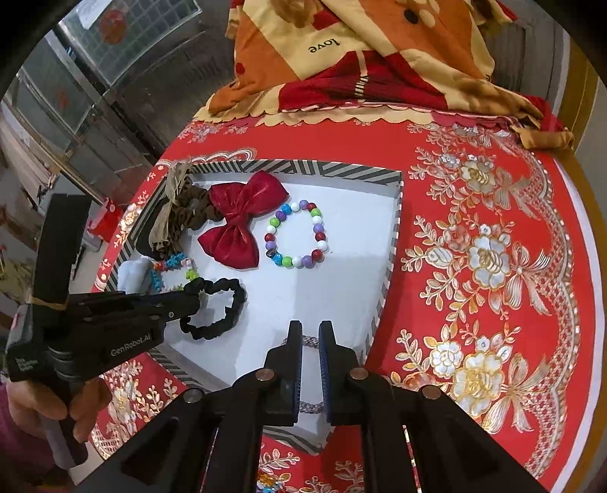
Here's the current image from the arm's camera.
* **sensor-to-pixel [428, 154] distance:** 9 in
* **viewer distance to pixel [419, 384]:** 6 in
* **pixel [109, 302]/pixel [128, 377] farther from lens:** Pixel [128, 377]
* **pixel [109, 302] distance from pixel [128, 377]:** 6 in
